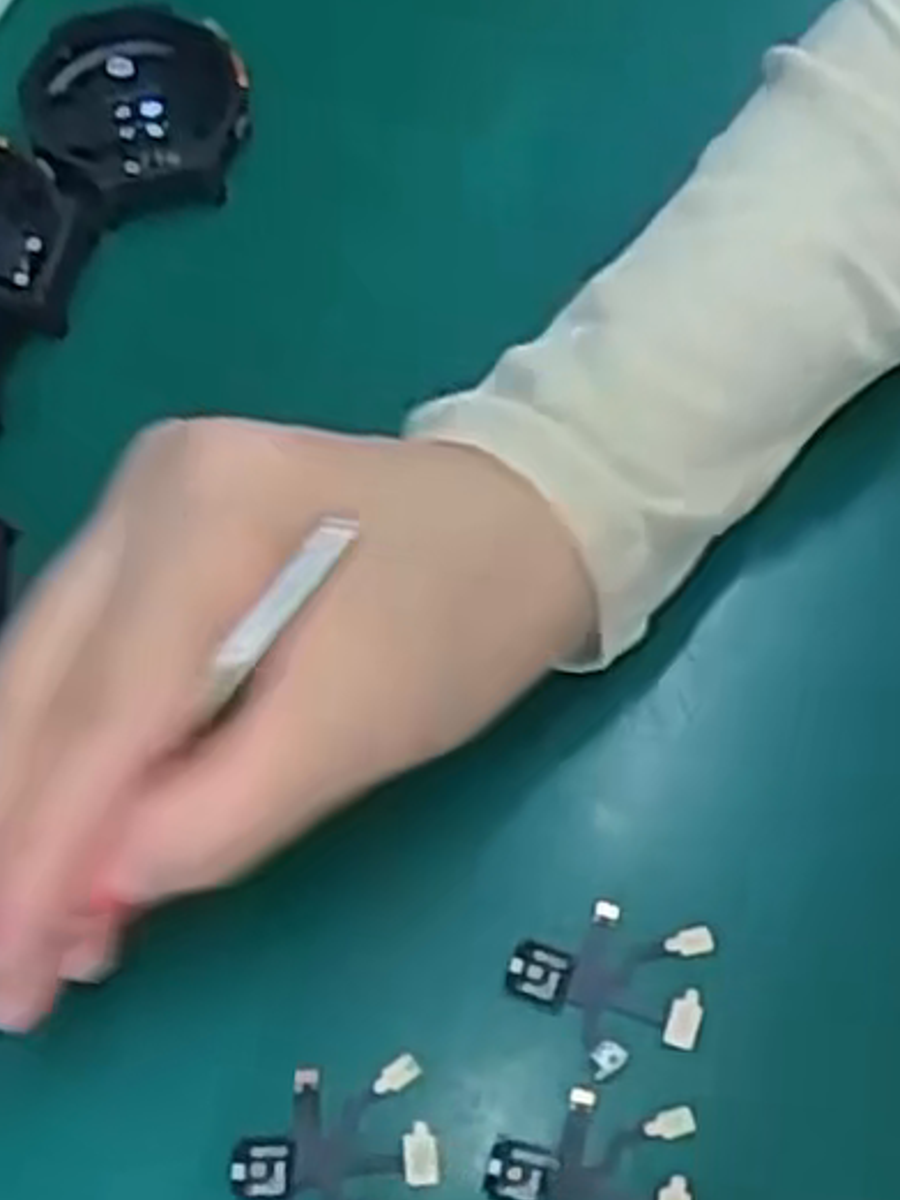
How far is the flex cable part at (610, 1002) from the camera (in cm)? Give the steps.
Endpoints: (503, 990), (702, 990)
Physical size ≈ 3.7 cm
Apparent size = 702 - 503 = 199 px
Focal length ≈ 1530 px
Distance from the camera = focal length × physical size / apparent size = 1530 × 3.7 / 199 = 28.4 cm
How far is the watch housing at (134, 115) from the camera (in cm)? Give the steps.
Endpoints: (21, 115), (251, 115)
Physical size ≈ 5.1 cm
Apparent size = 251 - 21 = 230 px
Distance from the camera = focal length × physical size / apparent size = 1530 × 5.1 / 230 = 33.9 cm
